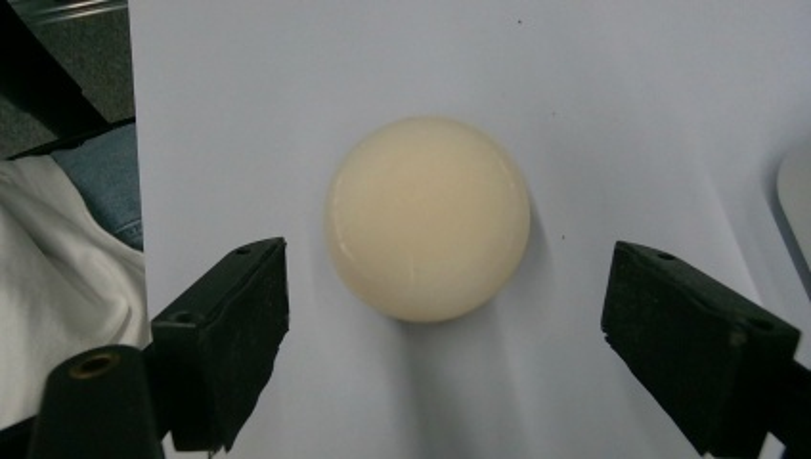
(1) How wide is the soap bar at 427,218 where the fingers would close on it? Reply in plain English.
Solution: About 61 mm.
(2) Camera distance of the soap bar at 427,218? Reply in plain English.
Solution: 120 mm, roughly.
